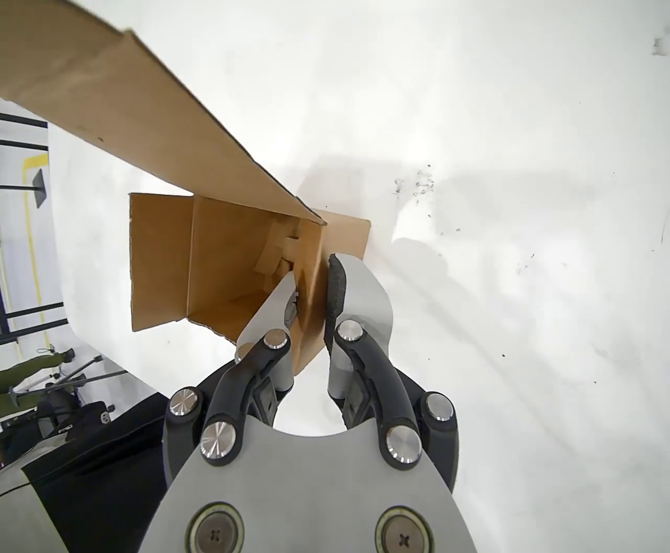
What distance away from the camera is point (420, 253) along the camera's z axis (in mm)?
162

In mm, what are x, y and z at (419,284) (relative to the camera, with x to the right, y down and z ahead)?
(62, 10, 165)

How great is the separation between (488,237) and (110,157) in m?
0.402

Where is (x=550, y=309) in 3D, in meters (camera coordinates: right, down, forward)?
(0.128, 0.023, 0.135)

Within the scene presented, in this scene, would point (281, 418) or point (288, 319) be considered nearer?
point (288, 319)

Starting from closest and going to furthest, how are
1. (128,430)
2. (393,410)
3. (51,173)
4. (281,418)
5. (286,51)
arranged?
(393,410) → (286,51) → (281,418) → (51,173) → (128,430)

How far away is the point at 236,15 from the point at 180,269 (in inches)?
8.39

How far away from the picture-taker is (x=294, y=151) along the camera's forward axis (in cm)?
19.0

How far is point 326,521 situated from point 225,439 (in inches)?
1.04

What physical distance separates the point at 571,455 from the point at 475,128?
0.677 ft

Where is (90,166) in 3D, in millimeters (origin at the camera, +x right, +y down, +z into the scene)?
(-308, -135, 315)

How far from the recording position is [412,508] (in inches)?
1.85

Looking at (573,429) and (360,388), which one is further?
(573,429)

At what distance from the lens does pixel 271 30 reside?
0.183 m

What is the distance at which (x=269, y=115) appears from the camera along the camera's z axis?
194 mm

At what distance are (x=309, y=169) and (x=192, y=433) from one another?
17.1 centimetres

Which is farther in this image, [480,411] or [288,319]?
[480,411]

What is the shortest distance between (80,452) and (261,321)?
0.816 meters

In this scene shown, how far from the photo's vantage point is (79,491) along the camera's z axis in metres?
0.444

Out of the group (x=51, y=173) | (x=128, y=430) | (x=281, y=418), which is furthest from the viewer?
(x=128, y=430)

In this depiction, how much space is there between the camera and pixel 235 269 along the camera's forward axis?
0.184 m

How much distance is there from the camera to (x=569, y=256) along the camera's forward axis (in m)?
0.128

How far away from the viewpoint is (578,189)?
0.122m
